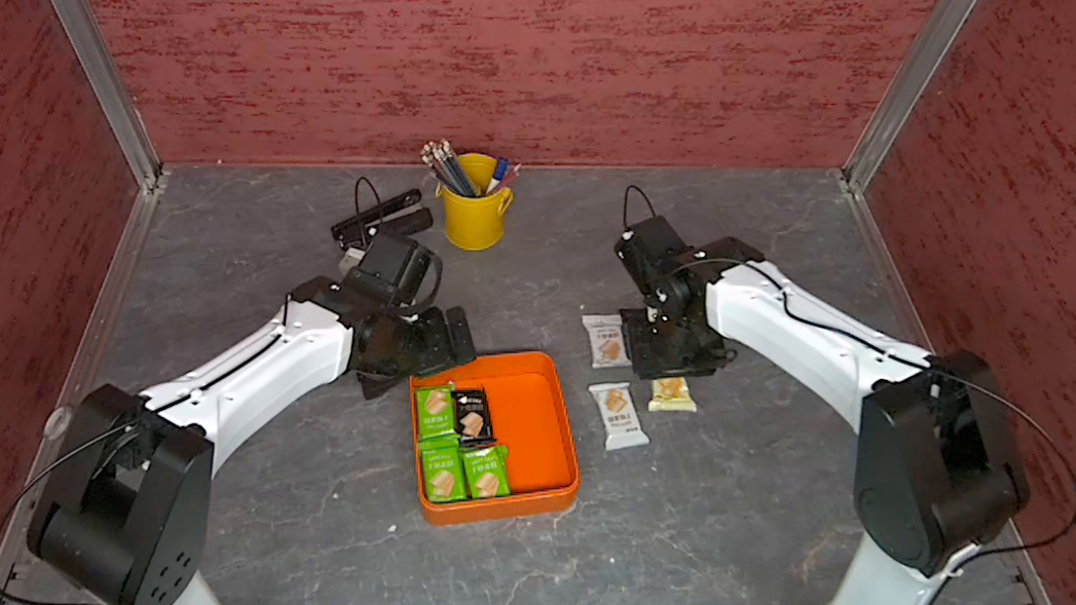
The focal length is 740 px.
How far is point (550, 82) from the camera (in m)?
1.133
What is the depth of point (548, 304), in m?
1.066
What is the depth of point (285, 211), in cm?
118.4
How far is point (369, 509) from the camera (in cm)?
88.5
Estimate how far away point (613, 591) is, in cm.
82.5
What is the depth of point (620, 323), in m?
1.043
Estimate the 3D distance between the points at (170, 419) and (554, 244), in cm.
74.5
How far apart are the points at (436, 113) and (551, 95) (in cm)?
18.4
